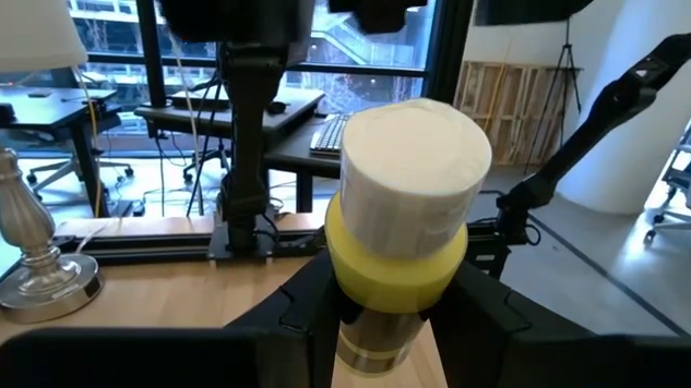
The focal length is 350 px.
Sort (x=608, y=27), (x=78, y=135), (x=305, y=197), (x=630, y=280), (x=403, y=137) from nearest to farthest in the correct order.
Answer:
(x=403, y=137) < (x=305, y=197) < (x=78, y=135) < (x=630, y=280) < (x=608, y=27)

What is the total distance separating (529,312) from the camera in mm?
64

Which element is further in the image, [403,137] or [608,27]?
[608,27]

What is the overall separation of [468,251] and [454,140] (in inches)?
31.35

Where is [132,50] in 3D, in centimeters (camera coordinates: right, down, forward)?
(-175.6, -118.3, 292.1)

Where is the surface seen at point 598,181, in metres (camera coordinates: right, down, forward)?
(2.166, -0.107, 2.972)

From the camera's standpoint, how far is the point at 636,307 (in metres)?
1.921

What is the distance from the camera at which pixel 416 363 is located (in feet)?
1.683

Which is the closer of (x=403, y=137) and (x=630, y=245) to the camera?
(x=403, y=137)

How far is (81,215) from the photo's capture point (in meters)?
2.319

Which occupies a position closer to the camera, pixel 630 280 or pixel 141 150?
pixel 630 280

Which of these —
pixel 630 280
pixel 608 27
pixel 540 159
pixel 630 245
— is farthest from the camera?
pixel 540 159

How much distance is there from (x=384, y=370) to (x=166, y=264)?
0.665m

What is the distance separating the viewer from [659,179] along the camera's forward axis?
3.008 meters

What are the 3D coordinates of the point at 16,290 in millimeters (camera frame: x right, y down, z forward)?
(-500, 147, 536)

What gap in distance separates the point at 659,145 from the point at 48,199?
179.39 inches

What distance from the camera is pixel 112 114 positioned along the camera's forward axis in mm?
2255

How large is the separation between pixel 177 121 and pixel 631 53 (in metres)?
3.440

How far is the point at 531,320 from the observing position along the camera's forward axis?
0.061 metres

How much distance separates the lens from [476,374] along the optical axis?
0.068m

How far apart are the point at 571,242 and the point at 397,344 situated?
9.644 feet

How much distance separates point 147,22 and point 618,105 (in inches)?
47.68

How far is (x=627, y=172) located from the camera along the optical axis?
2.844 meters
